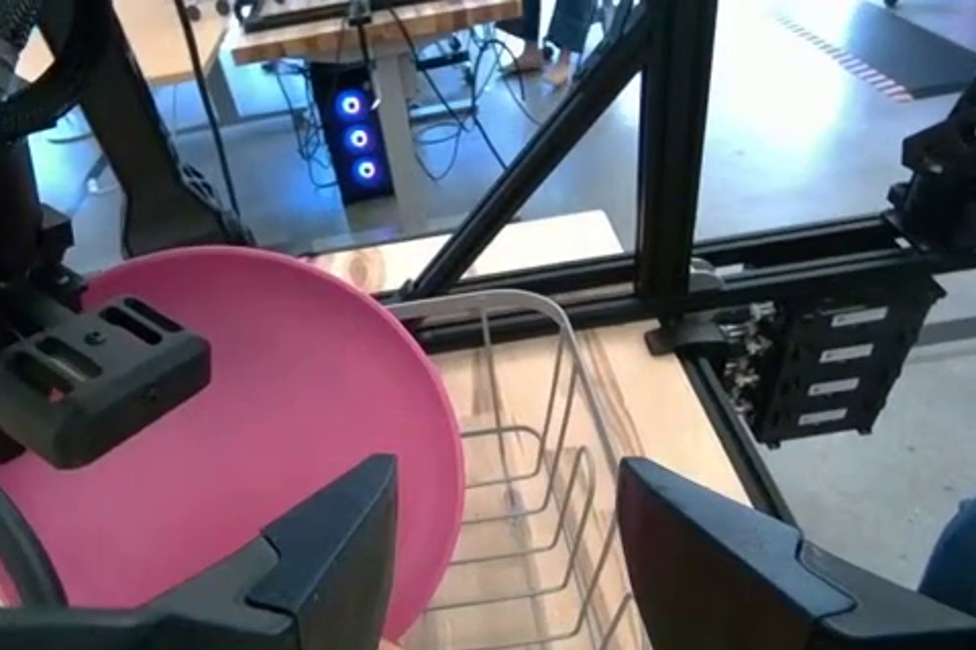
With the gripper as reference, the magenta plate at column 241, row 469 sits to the left.
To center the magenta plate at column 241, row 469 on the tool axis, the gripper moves 102 millimetres to the left and 83 millimetres down.
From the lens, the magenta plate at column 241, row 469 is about 288 millimetres away.
